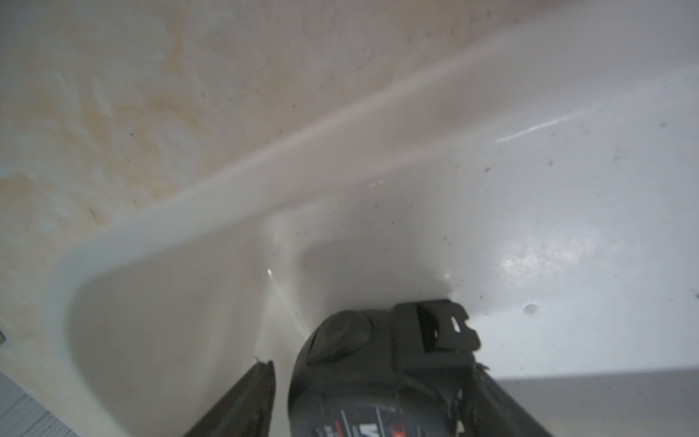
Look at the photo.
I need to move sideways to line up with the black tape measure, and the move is 1 centimeter right.
